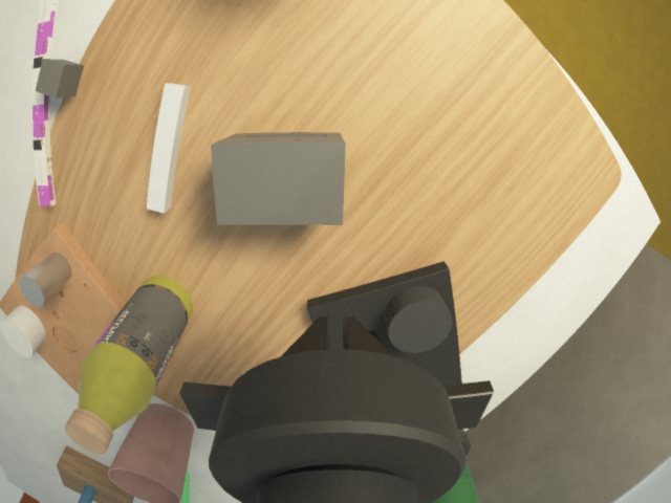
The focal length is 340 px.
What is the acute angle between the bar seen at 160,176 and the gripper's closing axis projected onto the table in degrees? 73°
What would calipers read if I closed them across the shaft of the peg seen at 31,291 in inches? 1.2 inches
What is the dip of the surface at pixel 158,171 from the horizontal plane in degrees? 0°
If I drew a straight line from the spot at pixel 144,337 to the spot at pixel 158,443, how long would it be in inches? 7.2 inches
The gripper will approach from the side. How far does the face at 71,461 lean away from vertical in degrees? 0°
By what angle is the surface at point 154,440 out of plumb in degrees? 5°
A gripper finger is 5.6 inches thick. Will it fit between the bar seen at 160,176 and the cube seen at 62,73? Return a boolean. false
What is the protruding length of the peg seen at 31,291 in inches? 1.8 inches
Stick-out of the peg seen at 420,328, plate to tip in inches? 0.9 inches
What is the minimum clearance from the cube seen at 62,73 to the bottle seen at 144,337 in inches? 6.8 inches
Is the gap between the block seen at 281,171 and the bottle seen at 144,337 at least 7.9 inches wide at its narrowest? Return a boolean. false
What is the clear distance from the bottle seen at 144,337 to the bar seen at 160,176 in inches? 2.6 inches
